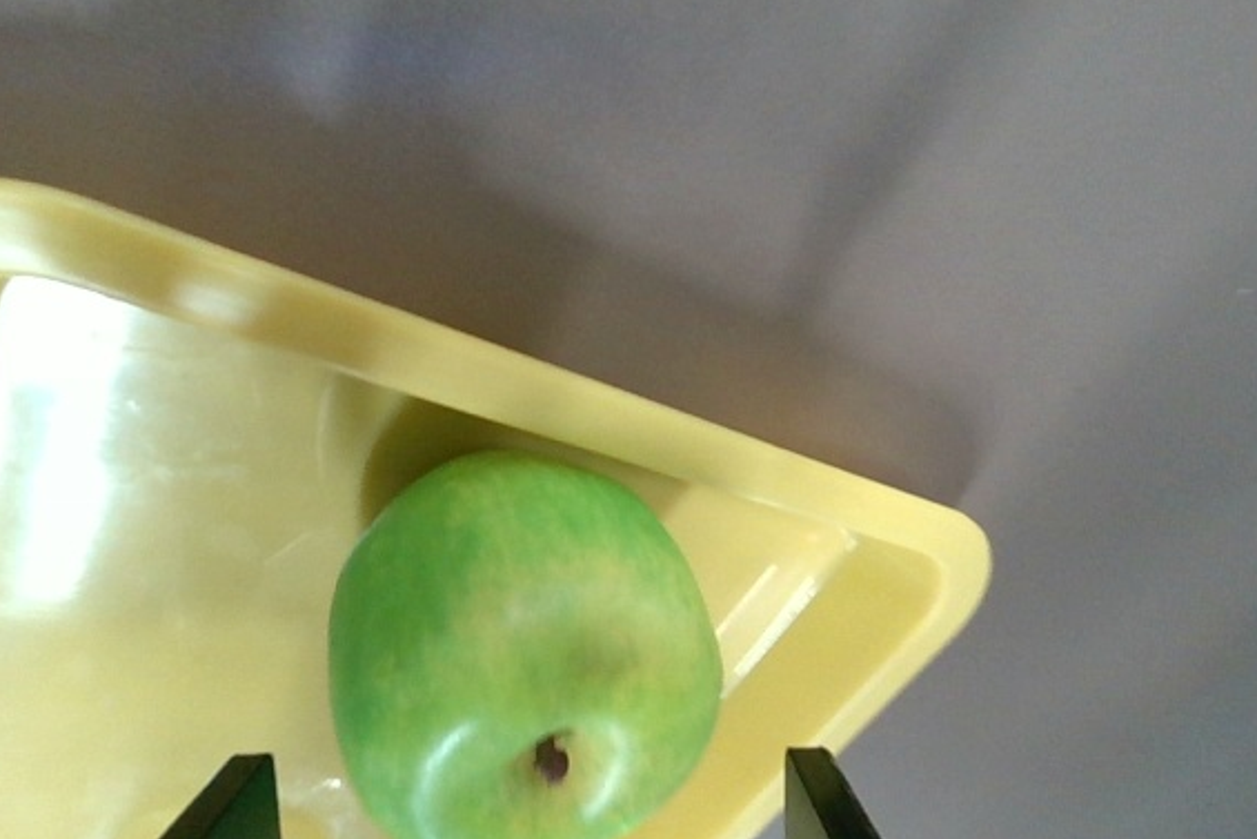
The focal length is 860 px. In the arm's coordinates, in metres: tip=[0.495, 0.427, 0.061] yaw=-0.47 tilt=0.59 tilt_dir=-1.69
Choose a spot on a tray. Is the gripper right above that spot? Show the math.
Tray: at (143, 428)
Going straight down, the gripper lands at: (533, 766)
Error right in the image ≈ -0.066 m
Error up in the image ≈ 0.047 m
Image right, in the arm's axes = (cos(yaw), sin(yaw)) = (cos(-0.47), sin(-0.47)) = (0.892, -0.453)
Image up, in the arm's axes = (-sin(yaw), cos(yaw)) = (0.453, 0.892)
Move = error right × image right + error up × image up = -0.066 × (0.892, -0.453) + 0.047 × (0.453, 0.892) = (-0.038, 0.072) m
Target = tip + move = (0.495, 0.427) + (-0.038, 0.072) = (0.457, 0.499) m
Length of the move = √((-0.038)² + 0.072²) = 0.081 m
Lined up (within 0.02 m)? 0.081 ≥ 0.02, so no
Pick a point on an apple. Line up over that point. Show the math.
Apple: at (528, 677)
Going straight down, the gripper lands at: (533, 766)
Error right in the image ≈ 0.001 m
Error up in the image ≈ 0.023 m
Image right, in the arm's axes = (cos(yaw), sin(yaw)) = (cos(-0.47), sin(-0.47)) = (0.892, -0.453)
Image up, in the arm's axes = (-sin(yaw), cos(yaw)) = (0.453, 0.892)
Move = error right × image right + error up × image up = 0.001 × (0.892, -0.453) + 0.023 × (0.453, 0.892) = (0.011, 0.020) m
Target = tip + move = (0.495, 0.427) + (0.011, 0.020) = (0.506, 0.447) m
Length of the move = √(0.011² + 0.020²) = 0.023 m
Lined up already (within 0.02 m)? 0.023 ≥ 0.02, so no
